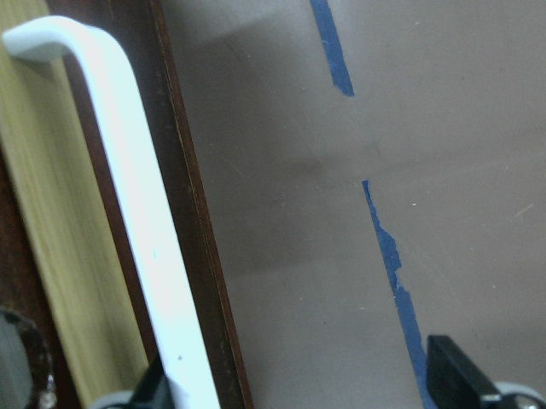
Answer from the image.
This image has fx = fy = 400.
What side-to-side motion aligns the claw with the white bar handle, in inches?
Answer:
3 inches to the left
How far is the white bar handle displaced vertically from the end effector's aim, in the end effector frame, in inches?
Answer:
4 inches up
